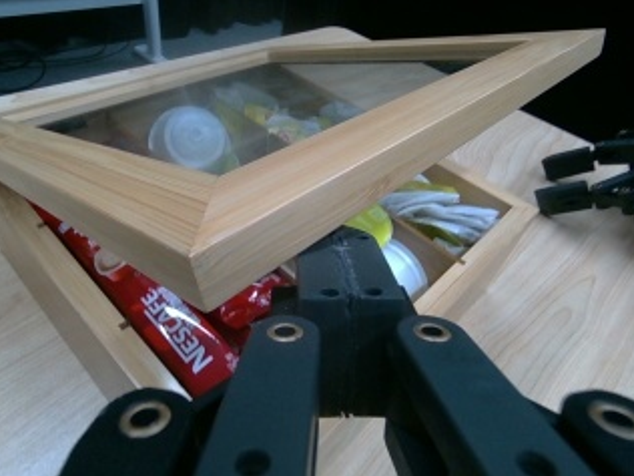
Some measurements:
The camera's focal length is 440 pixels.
Prompt: Need to know the nearer one: pixel (309, 344) or pixel (364, 440). Format: JSON
Response: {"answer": "pixel (309, 344)"}

Prompt: How distant is pixel (364, 440) from pixel (410, 336)? In metres, please. Format: JSON
Response: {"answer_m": 0.173}

Prompt: Find the real distance, not the image one, between pixel (307, 294) and pixel (309, 344). In metres, please. Format: JSON
Response: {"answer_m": 0.013}

Prompt: how much deeper in the frame is pixel (582, 165) than pixel (73, 113)
In metres, please. Format: JSON
Response: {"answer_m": 0.179}

Prompt: What's the range from the camera to pixel (307, 294)? In metres, please. Format: JSON
Response: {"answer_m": 0.080}

